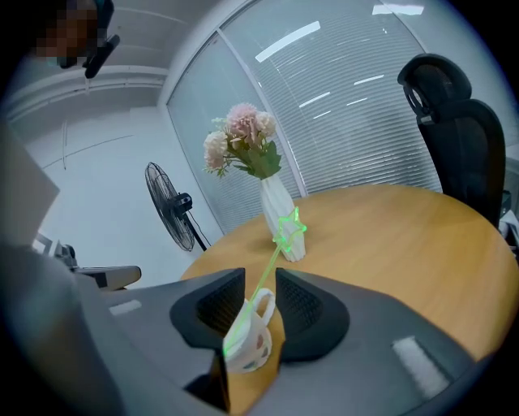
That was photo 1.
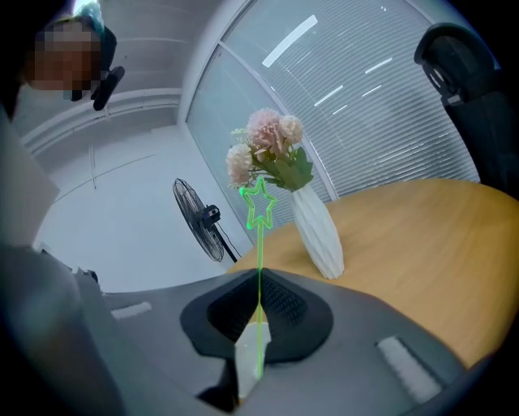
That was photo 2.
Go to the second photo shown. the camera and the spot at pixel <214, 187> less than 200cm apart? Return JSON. {"result": true}
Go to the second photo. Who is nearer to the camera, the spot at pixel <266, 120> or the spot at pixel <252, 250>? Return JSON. {"result": "spot at pixel <266, 120>"}
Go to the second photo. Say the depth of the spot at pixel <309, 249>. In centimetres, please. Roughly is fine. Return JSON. {"result_cm": 23}
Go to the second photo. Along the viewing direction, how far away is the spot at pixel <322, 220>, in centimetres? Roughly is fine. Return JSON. {"result_cm": 20}
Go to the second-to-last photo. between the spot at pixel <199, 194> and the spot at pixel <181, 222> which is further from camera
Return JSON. {"result": "spot at pixel <199, 194>"}
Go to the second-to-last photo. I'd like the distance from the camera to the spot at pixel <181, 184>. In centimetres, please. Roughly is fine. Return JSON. {"result_cm": 131}
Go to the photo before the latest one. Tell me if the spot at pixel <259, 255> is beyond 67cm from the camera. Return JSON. {"result": false}
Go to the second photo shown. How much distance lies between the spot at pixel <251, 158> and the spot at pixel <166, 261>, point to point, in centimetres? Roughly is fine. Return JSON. {"result_cm": 150}
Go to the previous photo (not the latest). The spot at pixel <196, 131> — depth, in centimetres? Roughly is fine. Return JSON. {"result_cm": 105}
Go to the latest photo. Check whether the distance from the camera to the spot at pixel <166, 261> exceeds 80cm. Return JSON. {"result": true}
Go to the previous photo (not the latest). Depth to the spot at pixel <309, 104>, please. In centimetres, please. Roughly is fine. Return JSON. {"result_cm": 56}
